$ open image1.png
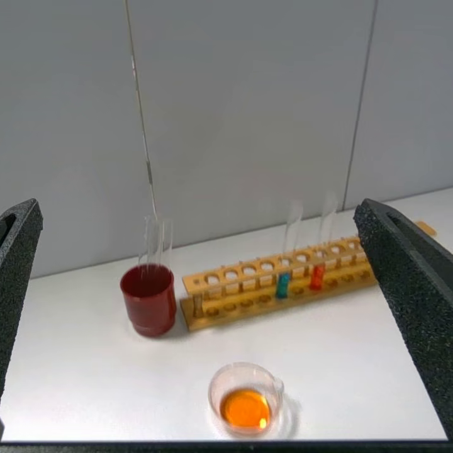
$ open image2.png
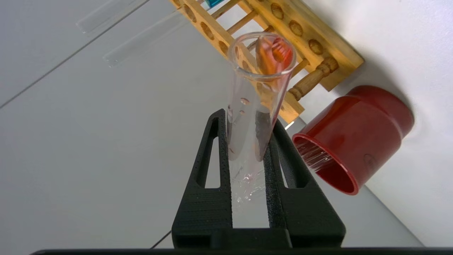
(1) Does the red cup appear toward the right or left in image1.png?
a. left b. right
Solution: a
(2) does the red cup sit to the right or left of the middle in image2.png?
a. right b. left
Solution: a
